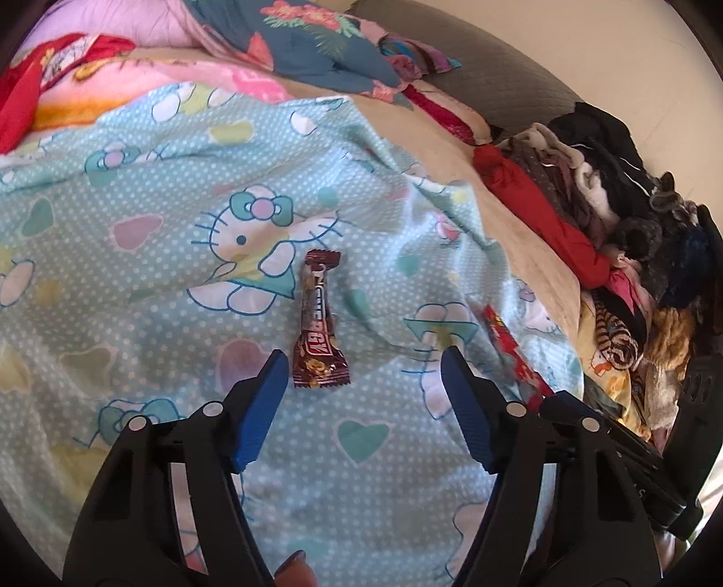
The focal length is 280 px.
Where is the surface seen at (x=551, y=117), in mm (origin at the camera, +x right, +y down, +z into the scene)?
(901, -809, 901)

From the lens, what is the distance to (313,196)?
0.688ft

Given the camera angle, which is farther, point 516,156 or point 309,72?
point 516,156

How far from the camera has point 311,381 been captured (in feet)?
0.442

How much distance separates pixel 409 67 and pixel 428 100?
0.592 feet

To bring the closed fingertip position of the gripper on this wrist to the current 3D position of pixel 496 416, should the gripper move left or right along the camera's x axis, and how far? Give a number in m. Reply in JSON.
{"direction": "right", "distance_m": 0.041}

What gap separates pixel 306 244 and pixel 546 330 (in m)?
0.282

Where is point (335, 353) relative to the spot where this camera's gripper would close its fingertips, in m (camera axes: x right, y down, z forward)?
(-0.014, 0.001, 0.017)

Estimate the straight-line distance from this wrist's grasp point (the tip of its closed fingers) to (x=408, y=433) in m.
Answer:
0.060

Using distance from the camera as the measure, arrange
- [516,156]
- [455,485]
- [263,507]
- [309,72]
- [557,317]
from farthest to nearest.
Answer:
[516,156]
[309,72]
[557,317]
[455,485]
[263,507]

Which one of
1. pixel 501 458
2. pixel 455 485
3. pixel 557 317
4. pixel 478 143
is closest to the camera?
pixel 501 458

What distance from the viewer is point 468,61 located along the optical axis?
3.328 ft

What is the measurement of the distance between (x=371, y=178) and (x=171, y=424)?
0.828 feet

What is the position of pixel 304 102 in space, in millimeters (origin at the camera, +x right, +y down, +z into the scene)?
(-74, -240, 298)

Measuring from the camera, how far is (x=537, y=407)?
0.172 meters

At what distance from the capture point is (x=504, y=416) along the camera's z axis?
70 millimetres

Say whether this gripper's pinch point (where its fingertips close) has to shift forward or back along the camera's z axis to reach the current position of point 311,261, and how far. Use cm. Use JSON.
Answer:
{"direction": "forward", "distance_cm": 3.4}

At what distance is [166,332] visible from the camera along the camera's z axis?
0.104 m

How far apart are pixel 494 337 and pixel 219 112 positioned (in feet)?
1.006

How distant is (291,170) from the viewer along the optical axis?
20.1 cm

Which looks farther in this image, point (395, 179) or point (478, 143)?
point (478, 143)

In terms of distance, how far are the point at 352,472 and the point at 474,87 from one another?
5.106ft

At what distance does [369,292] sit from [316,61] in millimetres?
622

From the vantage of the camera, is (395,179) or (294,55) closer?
(395,179)

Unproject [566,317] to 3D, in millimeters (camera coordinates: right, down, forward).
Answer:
(369, 54, 399)

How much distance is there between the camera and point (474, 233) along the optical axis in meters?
0.331

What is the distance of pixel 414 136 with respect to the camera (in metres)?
0.583
